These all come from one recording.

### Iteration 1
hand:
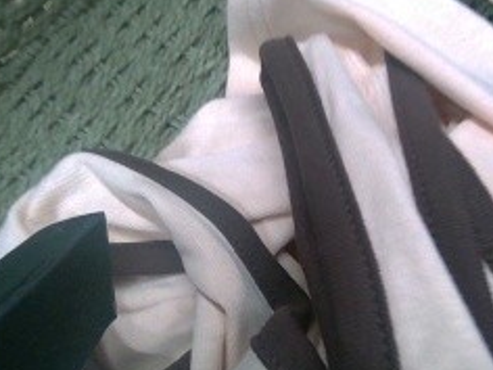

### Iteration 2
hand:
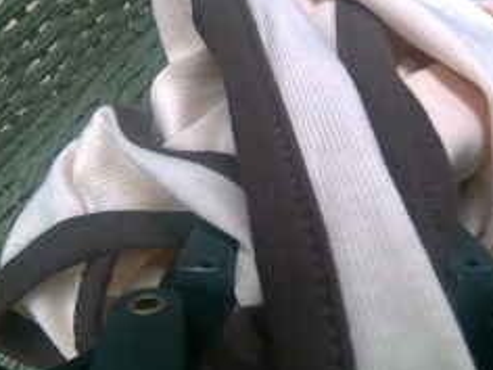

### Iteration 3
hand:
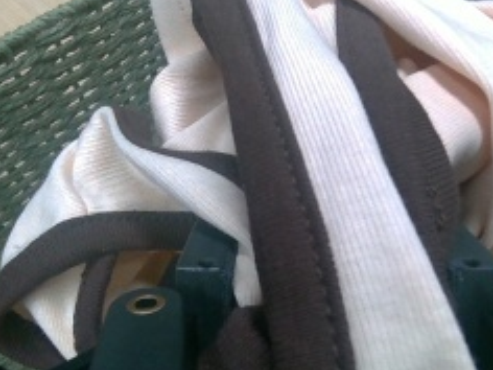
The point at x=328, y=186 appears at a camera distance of seven centimetres.
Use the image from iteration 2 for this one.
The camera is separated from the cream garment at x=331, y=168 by seven centimetres.
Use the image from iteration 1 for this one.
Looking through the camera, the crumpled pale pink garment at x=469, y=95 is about eleven centimetres away.
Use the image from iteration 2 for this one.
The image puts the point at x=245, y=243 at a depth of eight centimetres.
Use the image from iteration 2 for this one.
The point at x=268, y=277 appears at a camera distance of seven centimetres.
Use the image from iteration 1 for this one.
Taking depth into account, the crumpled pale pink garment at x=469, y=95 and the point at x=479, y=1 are ten centimetres apart.
